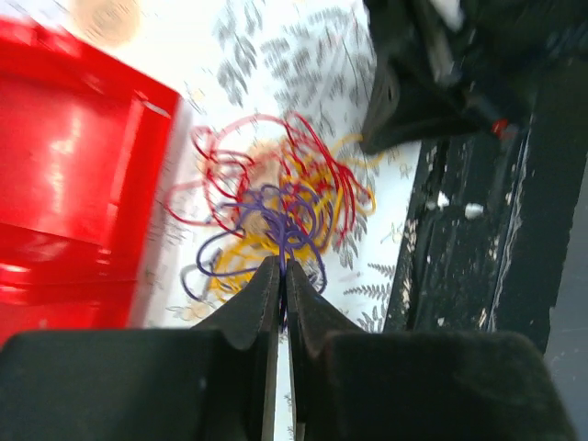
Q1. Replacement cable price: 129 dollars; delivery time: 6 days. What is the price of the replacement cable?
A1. 129 dollars

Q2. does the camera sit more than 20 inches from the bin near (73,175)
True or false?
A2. false

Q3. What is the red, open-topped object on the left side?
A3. A red bin

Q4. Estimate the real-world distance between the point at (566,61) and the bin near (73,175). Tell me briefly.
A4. ~14.9 inches

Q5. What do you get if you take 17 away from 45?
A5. Taking 17 away from 45 leaves 28.

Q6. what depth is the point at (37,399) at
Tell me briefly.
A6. It's 1.2 inches away.

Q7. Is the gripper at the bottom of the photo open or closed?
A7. The gripper is closed, or very nearly so.

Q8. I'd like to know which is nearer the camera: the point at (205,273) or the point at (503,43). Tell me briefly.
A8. The point at (503,43), by the look of it.

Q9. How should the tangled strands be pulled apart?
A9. Gently, a few at a time

